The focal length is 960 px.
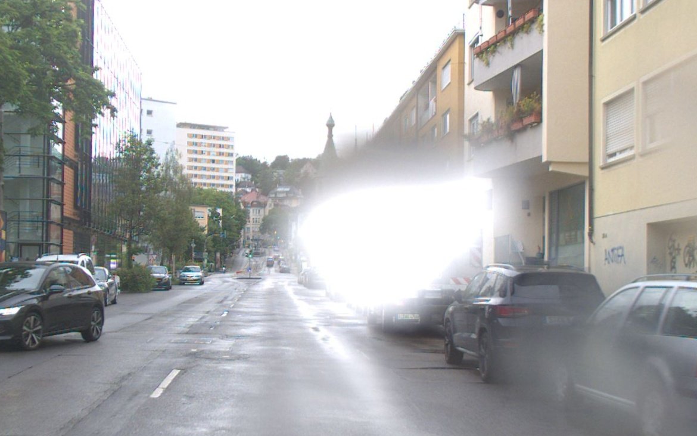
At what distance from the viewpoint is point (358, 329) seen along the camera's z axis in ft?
75.3

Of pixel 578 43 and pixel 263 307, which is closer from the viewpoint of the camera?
pixel 578 43

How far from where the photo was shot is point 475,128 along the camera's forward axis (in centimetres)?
3298

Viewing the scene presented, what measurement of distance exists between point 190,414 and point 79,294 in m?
8.37

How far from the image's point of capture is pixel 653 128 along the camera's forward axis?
68.7 ft

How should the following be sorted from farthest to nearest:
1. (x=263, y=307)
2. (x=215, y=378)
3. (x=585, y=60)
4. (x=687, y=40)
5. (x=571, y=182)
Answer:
(x=263, y=307) > (x=571, y=182) > (x=585, y=60) > (x=687, y=40) > (x=215, y=378)

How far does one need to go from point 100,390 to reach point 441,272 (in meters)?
11.5

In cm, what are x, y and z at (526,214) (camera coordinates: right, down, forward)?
(614, -11, 3386)

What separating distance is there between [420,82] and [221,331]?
2043 inches

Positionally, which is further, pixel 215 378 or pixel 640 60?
pixel 640 60

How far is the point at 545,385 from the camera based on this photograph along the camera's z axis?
43.2 ft

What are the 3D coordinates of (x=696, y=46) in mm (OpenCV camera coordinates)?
(6492, -3038, 18618)

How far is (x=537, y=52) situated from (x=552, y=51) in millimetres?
1462

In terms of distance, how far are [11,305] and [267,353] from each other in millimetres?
4328

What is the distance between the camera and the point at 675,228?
2025cm

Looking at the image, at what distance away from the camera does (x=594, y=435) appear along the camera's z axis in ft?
29.8

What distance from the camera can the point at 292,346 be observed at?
58.2 feet

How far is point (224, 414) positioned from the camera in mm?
9826

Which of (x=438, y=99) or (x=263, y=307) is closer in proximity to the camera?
(x=263, y=307)

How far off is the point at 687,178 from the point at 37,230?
1561 inches

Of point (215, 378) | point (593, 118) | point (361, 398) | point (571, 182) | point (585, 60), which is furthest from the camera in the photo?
point (571, 182)

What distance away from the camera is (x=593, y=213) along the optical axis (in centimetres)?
2378

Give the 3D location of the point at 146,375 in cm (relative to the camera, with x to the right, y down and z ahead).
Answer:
(-278, 206, 1305)
